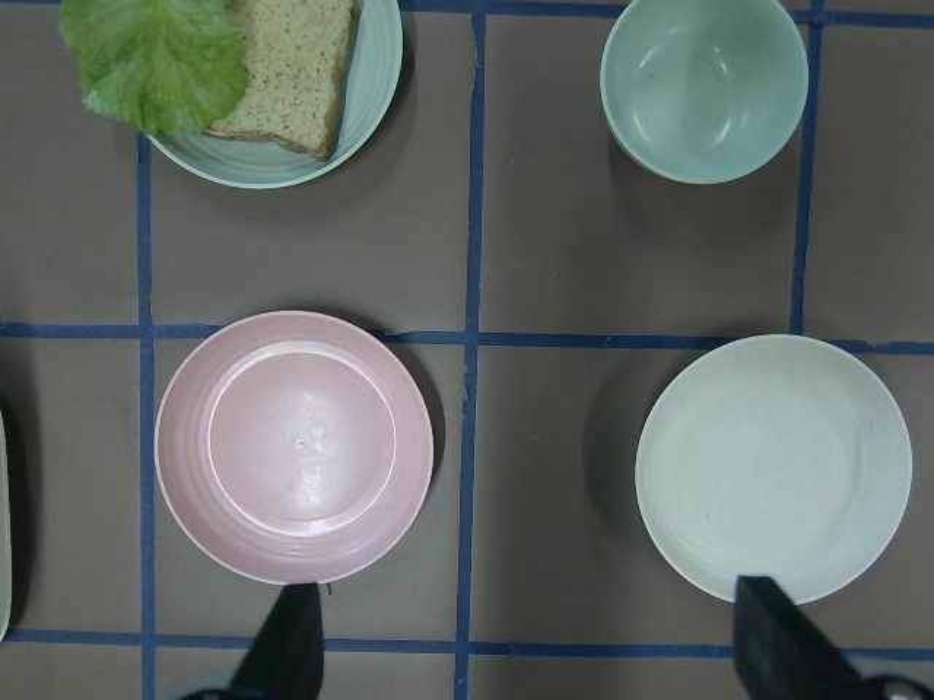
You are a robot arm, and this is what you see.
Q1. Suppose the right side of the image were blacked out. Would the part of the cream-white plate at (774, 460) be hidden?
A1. yes

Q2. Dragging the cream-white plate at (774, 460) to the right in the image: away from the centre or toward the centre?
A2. away from the centre

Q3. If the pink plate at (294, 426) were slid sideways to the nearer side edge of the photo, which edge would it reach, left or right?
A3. left

